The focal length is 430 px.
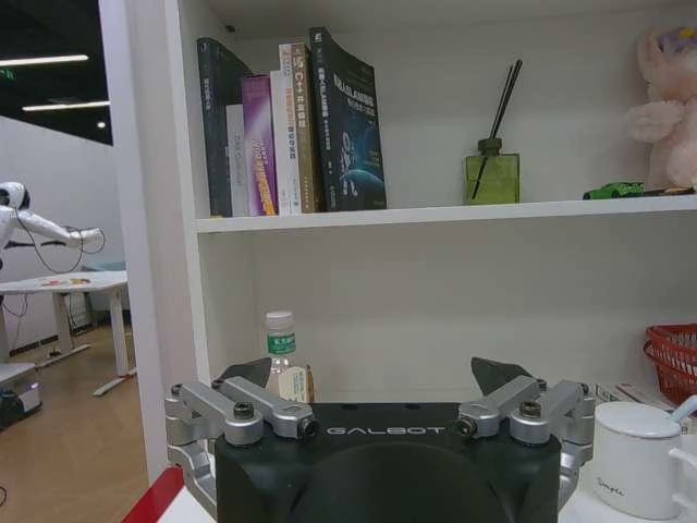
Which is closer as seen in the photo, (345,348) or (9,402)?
(345,348)

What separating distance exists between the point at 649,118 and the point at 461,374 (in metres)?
0.527

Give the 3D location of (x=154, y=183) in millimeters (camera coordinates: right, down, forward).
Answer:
(-387, -165, 837)

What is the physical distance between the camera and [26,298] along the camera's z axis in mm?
4036

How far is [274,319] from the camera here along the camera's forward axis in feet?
1.774

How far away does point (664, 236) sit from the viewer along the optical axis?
769 mm

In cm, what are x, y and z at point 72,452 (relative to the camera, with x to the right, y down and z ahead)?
(-142.1, 94.2, 216.5)

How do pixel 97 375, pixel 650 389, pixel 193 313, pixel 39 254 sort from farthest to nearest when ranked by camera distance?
pixel 39 254 > pixel 97 375 > pixel 650 389 > pixel 193 313

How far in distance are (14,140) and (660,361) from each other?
5327 mm

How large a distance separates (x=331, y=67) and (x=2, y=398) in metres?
2.887

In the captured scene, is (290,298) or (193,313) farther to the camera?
(290,298)

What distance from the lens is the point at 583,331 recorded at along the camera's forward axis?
2.622ft

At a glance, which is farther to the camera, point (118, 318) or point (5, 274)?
point (5, 274)

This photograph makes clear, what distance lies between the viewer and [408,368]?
834 millimetres

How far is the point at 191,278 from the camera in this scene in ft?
1.733

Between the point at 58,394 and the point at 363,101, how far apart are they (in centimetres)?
327.1

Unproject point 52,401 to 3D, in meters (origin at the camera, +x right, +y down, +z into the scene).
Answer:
(-1.998, 0.894, 2.843)

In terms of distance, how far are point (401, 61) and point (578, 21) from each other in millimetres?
310

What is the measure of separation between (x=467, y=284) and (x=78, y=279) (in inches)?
135.07

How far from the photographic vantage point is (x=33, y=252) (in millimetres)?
3756

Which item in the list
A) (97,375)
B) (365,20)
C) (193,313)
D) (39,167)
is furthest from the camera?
(39,167)

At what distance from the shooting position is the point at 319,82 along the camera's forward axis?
600 millimetres

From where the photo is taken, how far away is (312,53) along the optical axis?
1.923 feet
